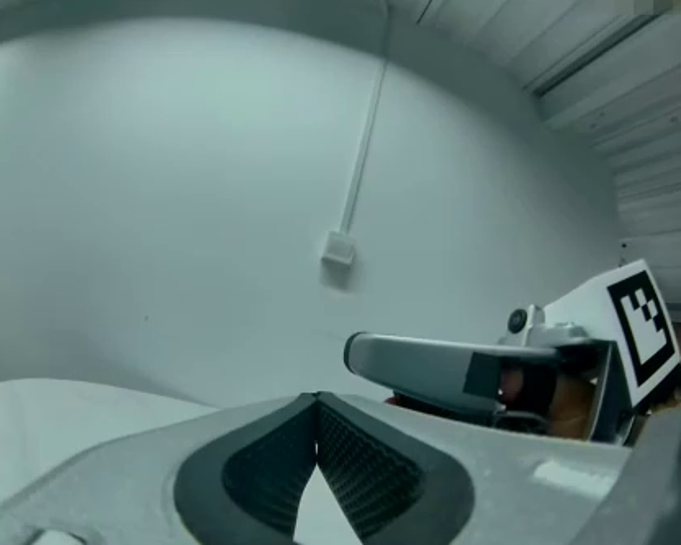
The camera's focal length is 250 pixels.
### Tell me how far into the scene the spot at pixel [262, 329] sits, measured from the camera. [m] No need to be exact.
approx. 0.72 m

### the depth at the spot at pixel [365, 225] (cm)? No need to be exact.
approx. 82 cm

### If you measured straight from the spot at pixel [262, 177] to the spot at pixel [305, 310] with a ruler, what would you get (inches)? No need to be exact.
approx. 18 in

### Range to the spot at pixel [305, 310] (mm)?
approx. 756 mm

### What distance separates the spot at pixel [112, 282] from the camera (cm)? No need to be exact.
approx. 61 cm

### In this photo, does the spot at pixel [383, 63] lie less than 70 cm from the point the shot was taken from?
no

